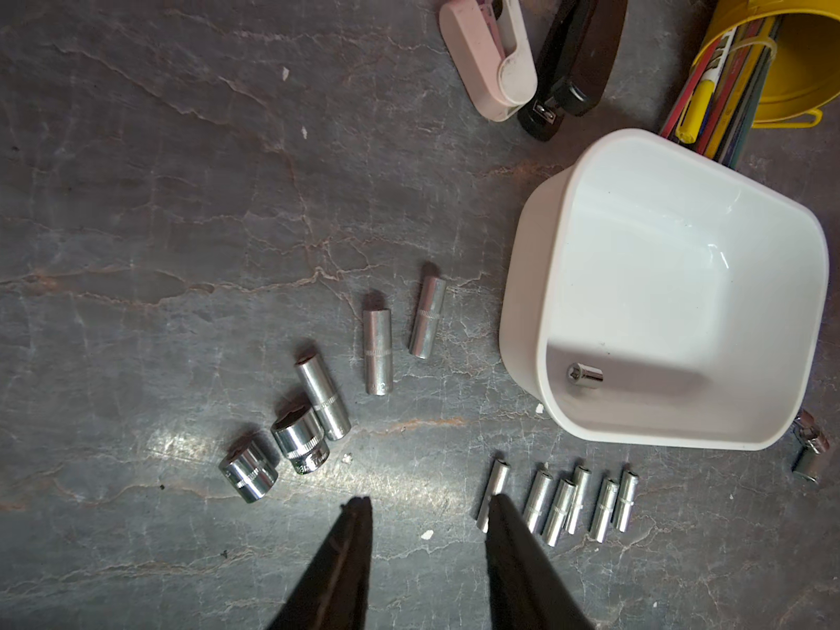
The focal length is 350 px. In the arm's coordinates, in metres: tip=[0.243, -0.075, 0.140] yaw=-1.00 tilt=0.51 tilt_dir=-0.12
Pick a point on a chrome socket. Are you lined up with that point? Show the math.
Chrome socket: at (332, 414)
Where the gripper would land: (356, 381)
Error right in the picture ≈ -0.016 m
Error up in the picture ≈ -0.014 m
Picture right, in the arm's axes = (cos(yaw), sin(yaw)) = (cos(-1.00), sin(-1.00)) = (0.540, -0.841)
Picture up, in the arm's axes = (-sin(yaw), cos(yaw)) = (0.841, 0.540)
Move = error right × picture right + error up × picture up = -0.016 × (0.540, -0.841) + (-0.014) × (0.841, 0.540) = (-0.020, 0.006) m
Target = tip + move = (0.243, -0.075) + (-0.020, 0.006) = (0.223, -0.069) m
Length of the move = √((-0.020)² + 0.006²) = 0.021 m
Lined up (within 0.02 m)? 0.021 ≥ 0.02, so no
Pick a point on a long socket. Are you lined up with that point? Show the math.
Long socket: at (500, 469)
Where the gripper would land: (356, 381)
Error right in the picture ≈ 0.099 m
Error up in the picture ≈ -0.067 m
Picture right, in the arm's axes = (cos(yaw), sin(yaw)) = (cos(-1.00), sin(-1.00)) = (0.540, -0.841)
Picture up, in the arm's axes = (-sin(yaw), cos(yaw)) = (0.841, 0.540)
Move = error right × picture right + error up × picture up = 0.099 × (0.540, -0.841) + (-0.067) × (0.841, 0.540) = (-0.003, -0.119) m
Target = tip + move = (0.243, -0.075) + (-0.003, -0.119) = (0.240, -0.194) m
Length of the move = √((-0.003)² + (-0.119)²) = 0.119 m
Lined up (within 0.02 m)? 0.119 ≥ 0.02, so no
